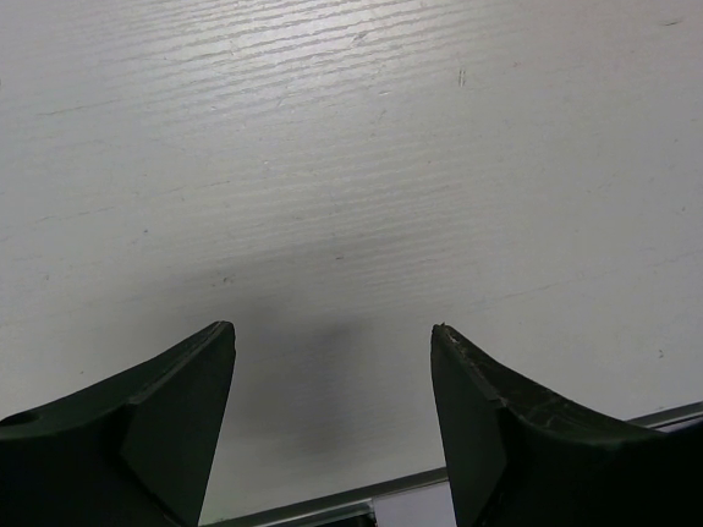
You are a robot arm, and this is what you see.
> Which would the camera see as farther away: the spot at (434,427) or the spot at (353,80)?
The spot at (434,427).
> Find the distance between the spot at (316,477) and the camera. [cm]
About 25.9cm.
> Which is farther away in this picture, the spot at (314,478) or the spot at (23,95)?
The spot at (314,478).
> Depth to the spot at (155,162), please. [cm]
About 21.2cm.
